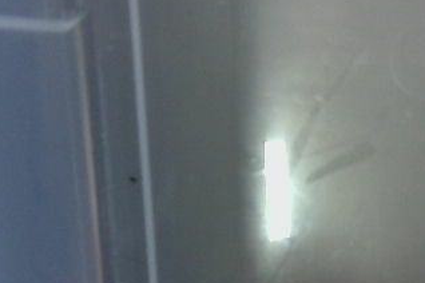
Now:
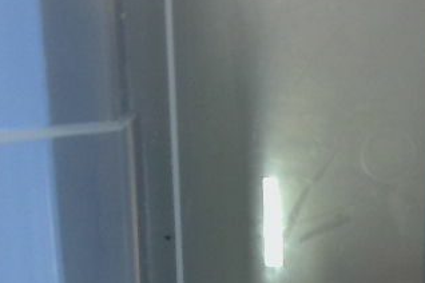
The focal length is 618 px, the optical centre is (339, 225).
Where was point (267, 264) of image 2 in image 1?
[265, 214]
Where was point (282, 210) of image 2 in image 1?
[284, 139]
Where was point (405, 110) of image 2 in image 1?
out of view
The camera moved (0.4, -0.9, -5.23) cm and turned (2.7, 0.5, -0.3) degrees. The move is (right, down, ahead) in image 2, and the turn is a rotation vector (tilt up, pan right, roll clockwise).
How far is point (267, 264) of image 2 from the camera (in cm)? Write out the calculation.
In image 1: (265, 214)
Lens distortion: small
With the camera's turn undone = (265, 214) rotated by (-2.7, -0.5, 0.3) degrees = (259, 243)
Parallax in y = 243 - 264 = -21 px
Pixels from centre = 243 - 225 = 18 px
Depth = (focal length · move down - pixels from centre · move ahead) / parallax = (618 · (-0.9) - 18 · (-5.23)) / (-21) = (-556.2 - (-94.14)) / (-21) = -462.06 / (-21) = 22.0 cm
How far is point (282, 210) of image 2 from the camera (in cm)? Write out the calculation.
In image 1: (284, 139)
Lens distortion: small
With the camera's turn undone = (284, 139) rotated by (-2.7, -0.5, 0.3) degrees = (279, 168)
Parallax in y = 168 - 210 = -42 px
Pixels from centre = 168 - 225 = -57 px
Depth = (focal length · move down - pixels from centre · move ahead) / parallax = (618 · (-0.9) - (-57) · (-5.23)) / (-42) = (-556.2 - 298.11) / (-42) = -854.31 / (-42) = 20.3 cm
